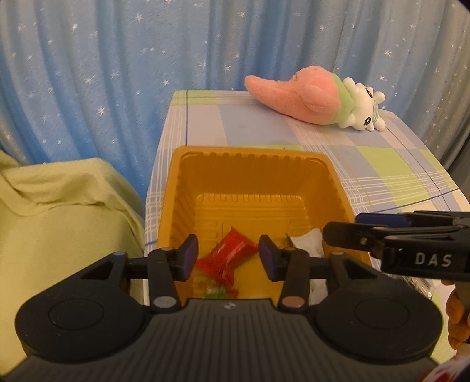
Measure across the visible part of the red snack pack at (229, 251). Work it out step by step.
Actual span ≈ 5.7 cm
Edge pixels: (211, 277), (242, 234)
Apparent span = √((242 - 211)² + (277 - 234)²) = 53 px
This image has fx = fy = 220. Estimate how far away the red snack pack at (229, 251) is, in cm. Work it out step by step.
Depth = focal length · actual span / apparent span = 220 · 5.7 / 53 = 23.7 cm
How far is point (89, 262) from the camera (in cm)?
54.2
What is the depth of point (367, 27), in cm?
48.3
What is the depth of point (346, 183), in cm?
35.3
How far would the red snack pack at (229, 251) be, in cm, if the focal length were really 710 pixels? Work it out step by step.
Depth = focal length · actual span / apparent span = 710 · 5.7 / 53 = 76.4 cm
